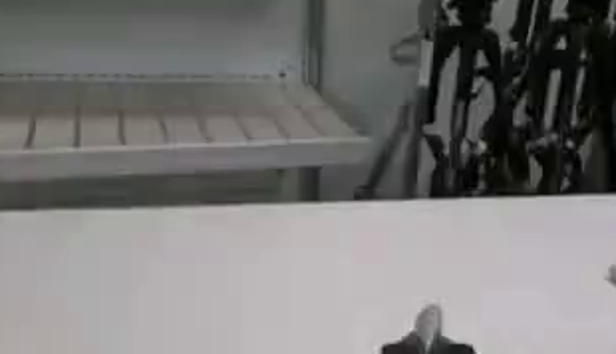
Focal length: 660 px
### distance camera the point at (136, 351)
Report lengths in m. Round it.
0.41 m

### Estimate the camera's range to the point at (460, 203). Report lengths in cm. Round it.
65 cm

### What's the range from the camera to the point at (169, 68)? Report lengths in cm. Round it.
128 cm

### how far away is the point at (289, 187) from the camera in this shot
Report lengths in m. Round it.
1.36 m

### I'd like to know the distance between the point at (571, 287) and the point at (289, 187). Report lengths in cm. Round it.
90 cm

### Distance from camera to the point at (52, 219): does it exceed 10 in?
Yep

